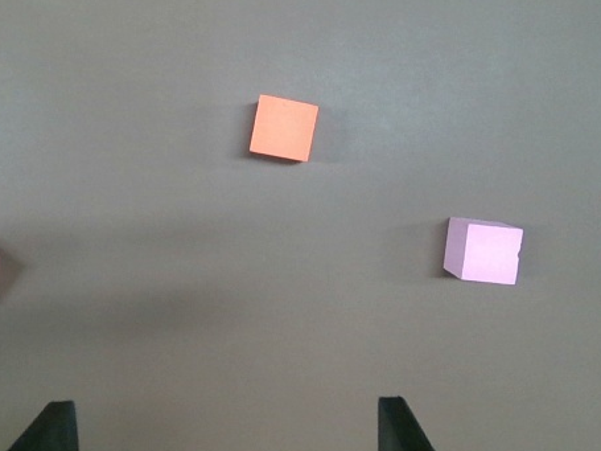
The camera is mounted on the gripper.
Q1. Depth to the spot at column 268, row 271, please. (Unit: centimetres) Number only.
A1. 61.3

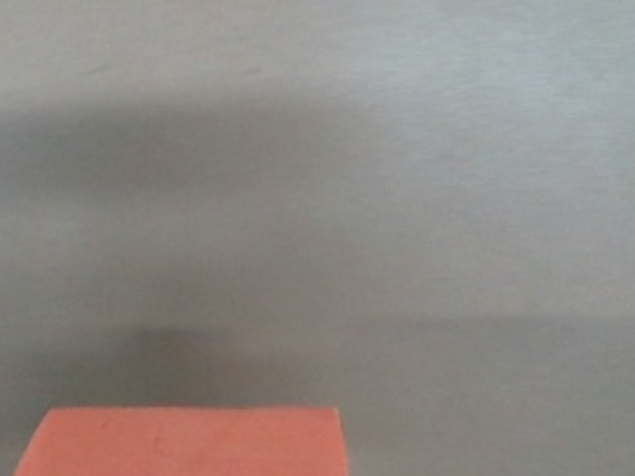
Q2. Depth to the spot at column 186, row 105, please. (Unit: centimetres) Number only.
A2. 26.1

